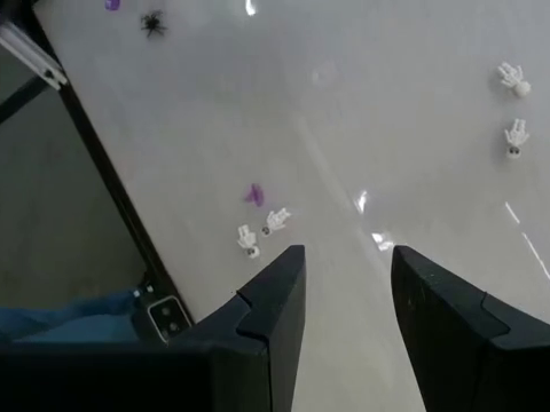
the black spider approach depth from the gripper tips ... 14.3 inches
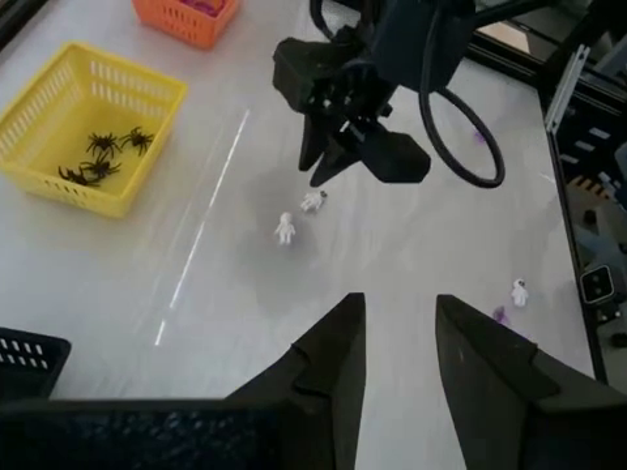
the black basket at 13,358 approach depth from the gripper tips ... 5.9 inches
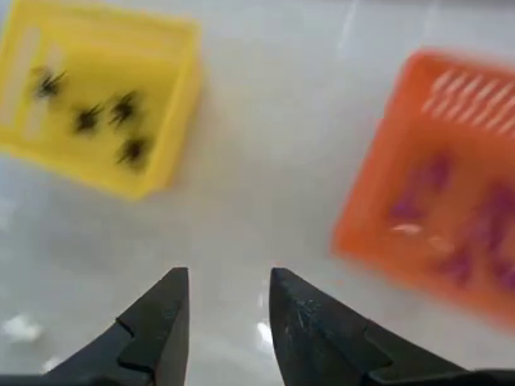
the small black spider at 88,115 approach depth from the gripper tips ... 9.4 inches
